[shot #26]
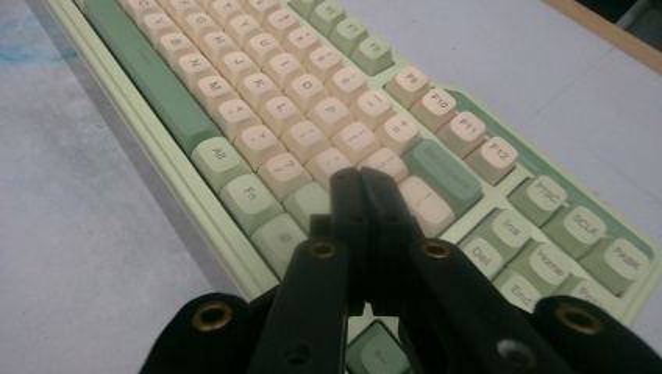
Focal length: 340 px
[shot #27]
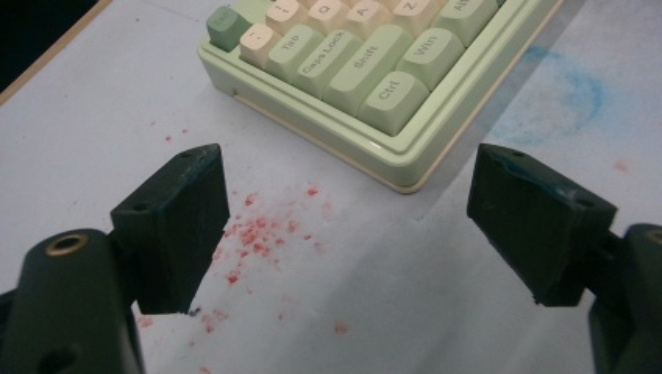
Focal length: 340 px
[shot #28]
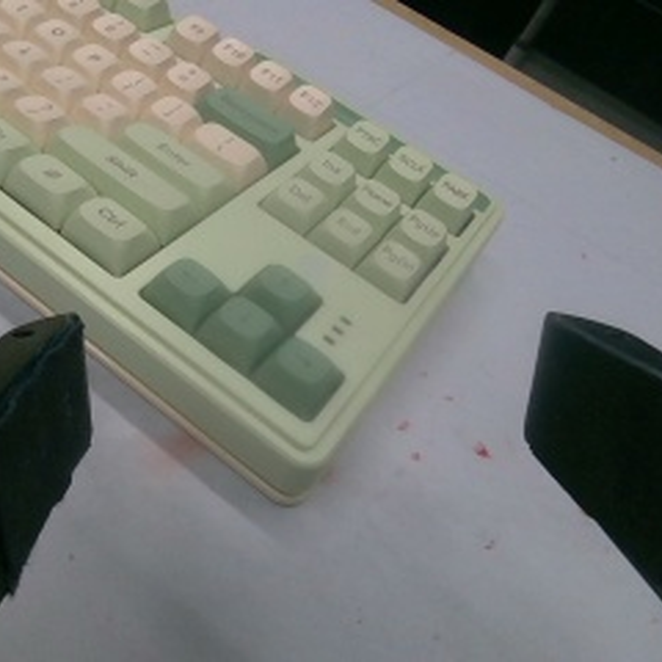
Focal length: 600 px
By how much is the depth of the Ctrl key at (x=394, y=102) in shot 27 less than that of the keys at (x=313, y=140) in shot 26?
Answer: 3.2 centimetres
